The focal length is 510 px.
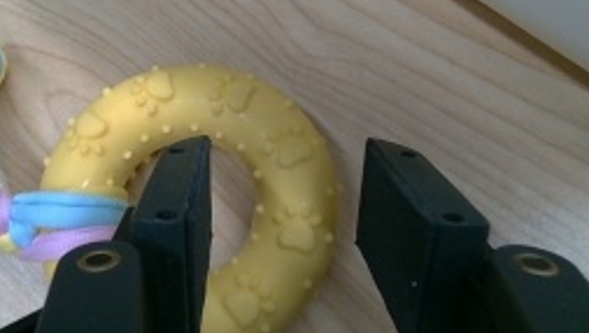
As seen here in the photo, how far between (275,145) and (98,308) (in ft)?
0.21

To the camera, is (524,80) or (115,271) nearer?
(115,271)

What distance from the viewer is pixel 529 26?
4.95 inches

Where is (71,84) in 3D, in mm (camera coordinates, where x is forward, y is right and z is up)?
(135, -62, 23)

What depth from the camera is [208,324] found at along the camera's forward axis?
0.11 meters

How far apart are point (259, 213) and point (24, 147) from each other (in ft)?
0.23

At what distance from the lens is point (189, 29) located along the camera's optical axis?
14.0 cm

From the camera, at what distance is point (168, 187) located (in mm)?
80

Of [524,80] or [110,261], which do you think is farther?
[524,80]

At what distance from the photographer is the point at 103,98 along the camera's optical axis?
0.337ft

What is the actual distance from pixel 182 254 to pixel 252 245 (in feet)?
0.14

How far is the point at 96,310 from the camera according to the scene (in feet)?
0.19

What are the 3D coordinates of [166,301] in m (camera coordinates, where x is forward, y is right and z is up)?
(0.073, -0.019, -0.020)

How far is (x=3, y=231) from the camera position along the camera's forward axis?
0.11m

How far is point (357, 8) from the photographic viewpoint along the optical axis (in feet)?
0.47

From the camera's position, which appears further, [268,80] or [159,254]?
[268,80]

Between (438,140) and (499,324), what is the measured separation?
0.07 m

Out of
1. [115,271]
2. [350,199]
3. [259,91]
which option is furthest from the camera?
[350,199]

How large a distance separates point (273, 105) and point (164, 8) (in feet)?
0.18

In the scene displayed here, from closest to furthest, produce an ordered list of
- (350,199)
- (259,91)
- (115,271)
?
(115,271) < (259,91) < (350,199)

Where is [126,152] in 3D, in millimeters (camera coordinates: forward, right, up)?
(98, -33, 3)

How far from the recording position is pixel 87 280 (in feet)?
0.21
